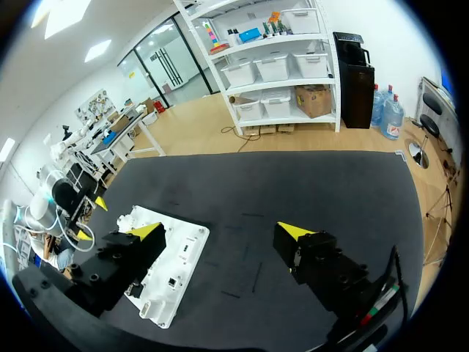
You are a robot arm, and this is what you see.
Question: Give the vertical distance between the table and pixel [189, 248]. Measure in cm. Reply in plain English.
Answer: It's 2.7 centimetres up.

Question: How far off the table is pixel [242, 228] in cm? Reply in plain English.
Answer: It's 0.0 centimetres up.

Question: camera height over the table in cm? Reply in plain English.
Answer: It's 27.1 centimetres up.

